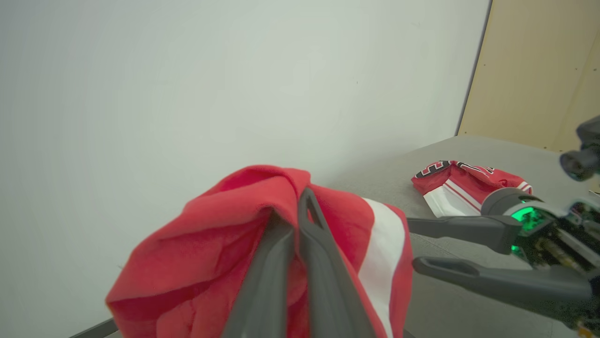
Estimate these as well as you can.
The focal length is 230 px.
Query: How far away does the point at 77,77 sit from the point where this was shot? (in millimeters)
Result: 381 millimeters
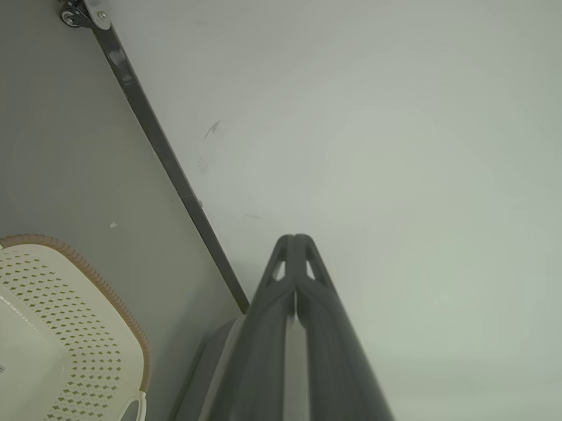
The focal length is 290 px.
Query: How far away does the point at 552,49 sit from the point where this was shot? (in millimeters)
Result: 441 millimeters
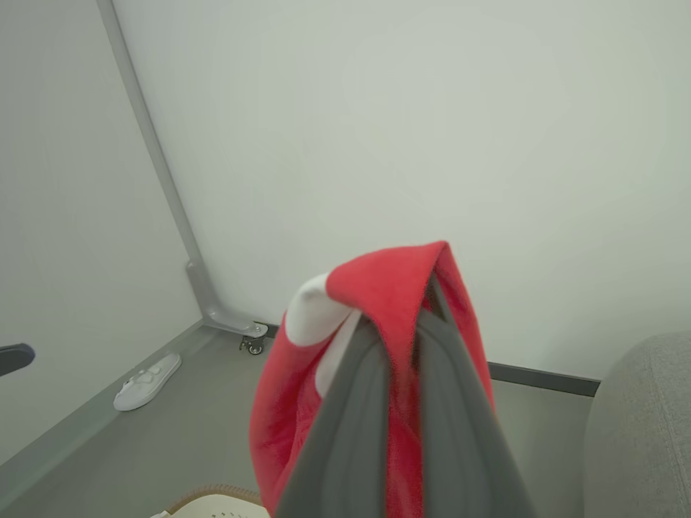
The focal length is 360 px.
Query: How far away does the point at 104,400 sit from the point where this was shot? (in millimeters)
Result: 794 millimeters
